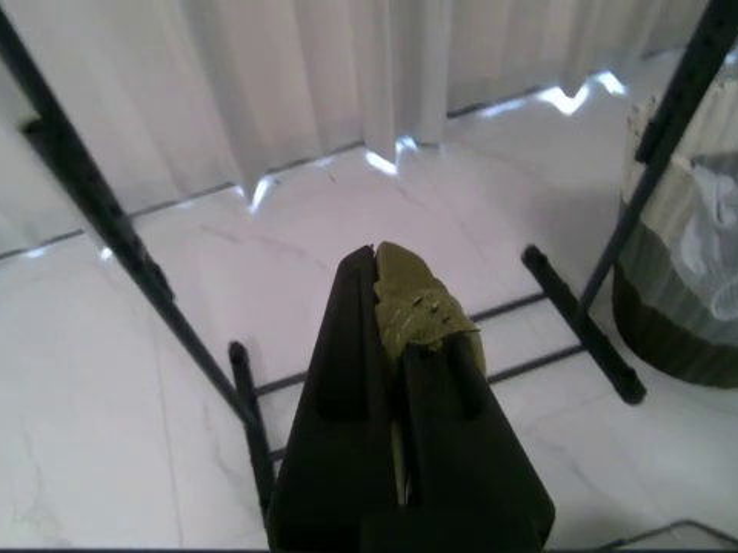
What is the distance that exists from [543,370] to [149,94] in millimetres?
1052

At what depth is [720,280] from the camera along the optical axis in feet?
2.219

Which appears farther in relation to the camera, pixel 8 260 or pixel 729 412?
pixel 8 260

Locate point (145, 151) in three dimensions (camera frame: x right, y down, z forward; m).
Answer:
(-0.561, -0.315, 1.216)

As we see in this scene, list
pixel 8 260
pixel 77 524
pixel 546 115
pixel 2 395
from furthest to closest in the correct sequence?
pixel 546 115, pixel 8 260, pixel 2 395, pixel 77 524

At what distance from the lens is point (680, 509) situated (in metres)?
0.870

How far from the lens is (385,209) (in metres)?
1.327

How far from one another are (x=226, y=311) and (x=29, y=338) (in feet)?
1.572

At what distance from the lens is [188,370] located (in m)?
1.067

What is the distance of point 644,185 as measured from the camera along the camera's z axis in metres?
0.774

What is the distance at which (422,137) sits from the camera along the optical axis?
1435mm

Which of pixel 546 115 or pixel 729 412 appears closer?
pixel 729 412

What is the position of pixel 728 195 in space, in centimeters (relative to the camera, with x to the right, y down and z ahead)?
(45.8, -10.3, 66.5)

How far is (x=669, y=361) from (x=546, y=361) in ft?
0.708

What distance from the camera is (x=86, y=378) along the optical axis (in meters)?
1.066

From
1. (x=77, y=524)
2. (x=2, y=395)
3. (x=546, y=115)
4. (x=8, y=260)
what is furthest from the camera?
(x=546, y=115)

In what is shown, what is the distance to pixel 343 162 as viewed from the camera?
4.727ft

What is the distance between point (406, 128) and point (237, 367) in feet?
2.683

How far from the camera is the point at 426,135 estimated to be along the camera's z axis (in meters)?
1.428

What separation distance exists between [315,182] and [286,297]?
391mm

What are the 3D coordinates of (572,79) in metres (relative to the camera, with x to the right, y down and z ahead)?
(0.598, -0.582, 1.502)

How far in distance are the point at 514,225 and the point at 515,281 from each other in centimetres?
17.7
